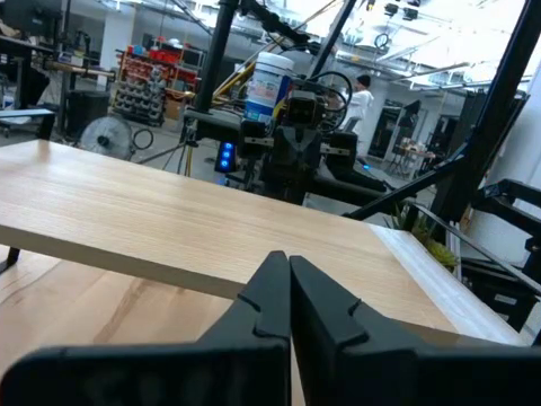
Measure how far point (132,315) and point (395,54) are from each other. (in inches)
around 150.7 inches
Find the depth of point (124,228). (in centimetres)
around 22.7 centimetres
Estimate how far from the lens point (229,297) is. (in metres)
around 0.204 metres
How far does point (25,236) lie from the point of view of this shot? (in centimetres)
around 18.8 centimetres
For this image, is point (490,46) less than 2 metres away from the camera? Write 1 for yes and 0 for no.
0
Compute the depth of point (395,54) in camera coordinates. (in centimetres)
around 359.3 centimetres
